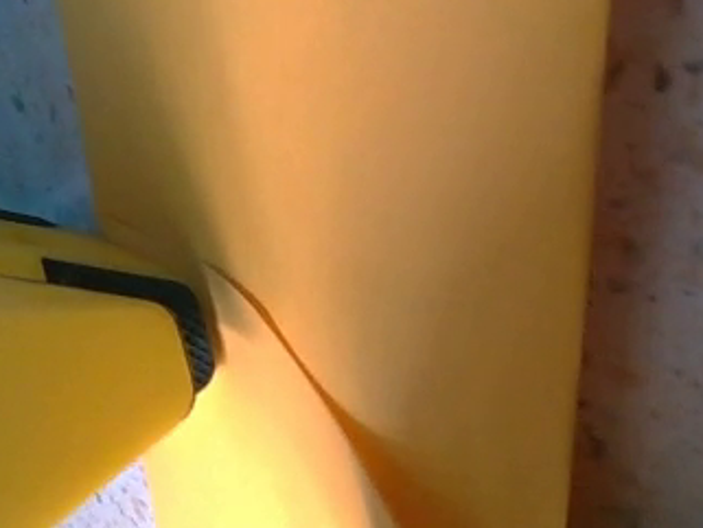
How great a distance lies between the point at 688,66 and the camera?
60mm

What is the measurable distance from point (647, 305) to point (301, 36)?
4.4 centimetres

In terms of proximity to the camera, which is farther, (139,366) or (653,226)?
(139,366)

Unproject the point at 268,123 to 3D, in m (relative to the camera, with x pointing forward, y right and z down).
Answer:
(0.097, -0.009, -0.015)

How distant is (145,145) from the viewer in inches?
4.74

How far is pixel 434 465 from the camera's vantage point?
0.091 meters

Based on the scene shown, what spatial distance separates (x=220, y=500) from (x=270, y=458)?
24mm

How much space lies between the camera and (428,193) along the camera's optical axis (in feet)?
0.265

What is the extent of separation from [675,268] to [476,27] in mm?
26

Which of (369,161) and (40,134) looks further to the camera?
(40,134)

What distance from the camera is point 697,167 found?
6.2 cm

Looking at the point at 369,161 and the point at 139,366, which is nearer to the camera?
the point at 369,161

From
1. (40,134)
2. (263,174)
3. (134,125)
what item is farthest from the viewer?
(40,134)

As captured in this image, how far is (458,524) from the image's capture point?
0.299 feet

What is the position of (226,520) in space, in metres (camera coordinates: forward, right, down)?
(0.142, -0.020, 0.042)

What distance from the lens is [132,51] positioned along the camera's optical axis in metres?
0.115

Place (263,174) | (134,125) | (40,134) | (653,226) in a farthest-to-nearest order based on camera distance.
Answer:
(40,134)
(134,125)
(263,174)
(653,226)

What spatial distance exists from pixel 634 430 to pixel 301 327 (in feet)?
0.142

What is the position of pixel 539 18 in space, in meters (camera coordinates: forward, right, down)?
(0.067, 0.015, -0.019)

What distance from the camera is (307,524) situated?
4.69 inches

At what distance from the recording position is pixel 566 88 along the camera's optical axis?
0.067m

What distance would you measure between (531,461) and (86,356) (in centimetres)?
5.2

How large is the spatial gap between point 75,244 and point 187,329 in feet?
0.089
